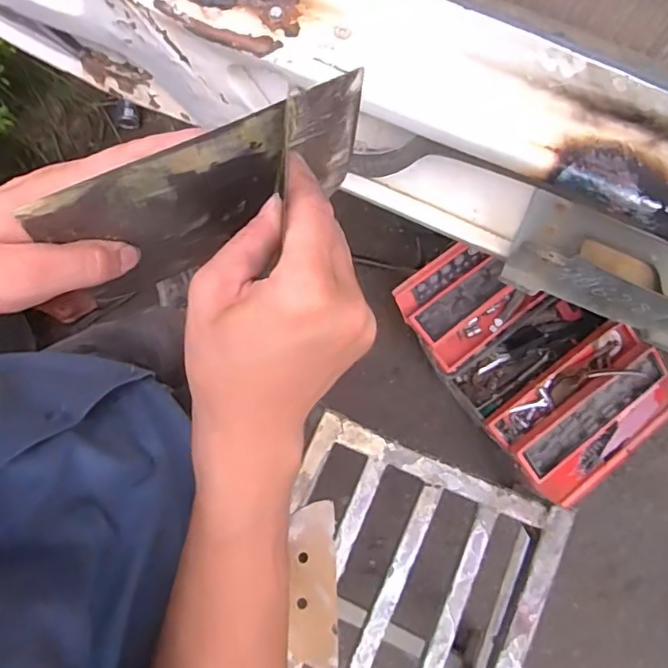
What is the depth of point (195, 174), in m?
0.33
